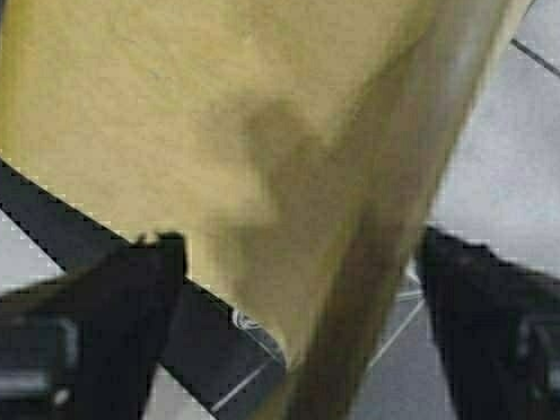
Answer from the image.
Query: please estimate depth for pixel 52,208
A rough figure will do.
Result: 109 cm
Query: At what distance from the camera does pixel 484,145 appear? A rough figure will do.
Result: 84 cm
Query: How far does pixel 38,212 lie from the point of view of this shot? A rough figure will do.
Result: 107 cm
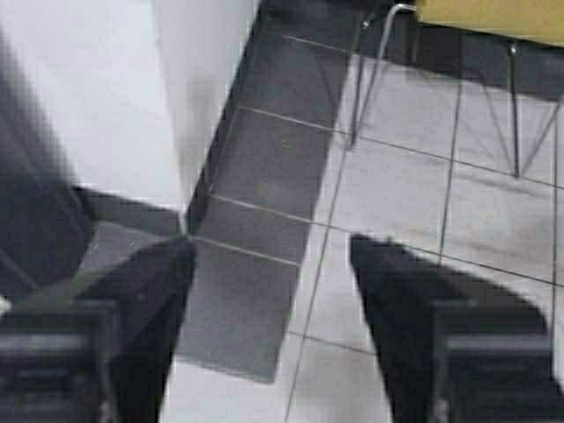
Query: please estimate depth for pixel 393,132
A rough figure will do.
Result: 152 cm
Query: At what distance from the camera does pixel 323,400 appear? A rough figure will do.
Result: 122 cm
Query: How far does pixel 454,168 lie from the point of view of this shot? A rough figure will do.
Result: 149 cm
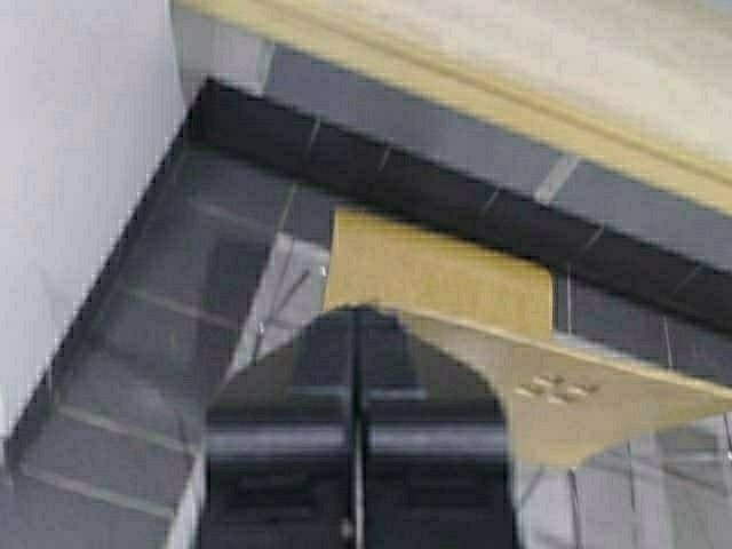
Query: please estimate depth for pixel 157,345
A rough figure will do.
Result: 143 cm
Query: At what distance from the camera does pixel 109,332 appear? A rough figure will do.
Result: 141 cm
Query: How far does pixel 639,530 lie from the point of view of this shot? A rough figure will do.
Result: 150 cm
